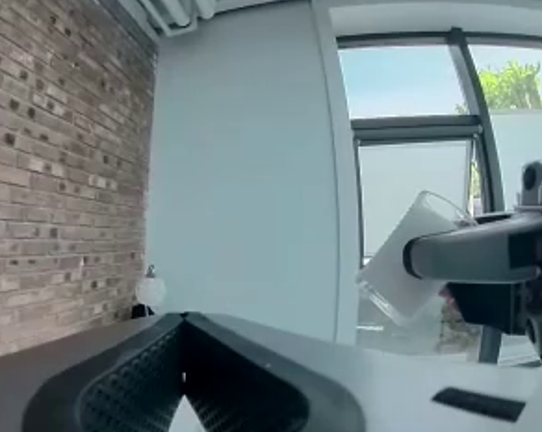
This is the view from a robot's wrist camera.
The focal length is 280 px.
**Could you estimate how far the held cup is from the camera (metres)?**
0.18 metres

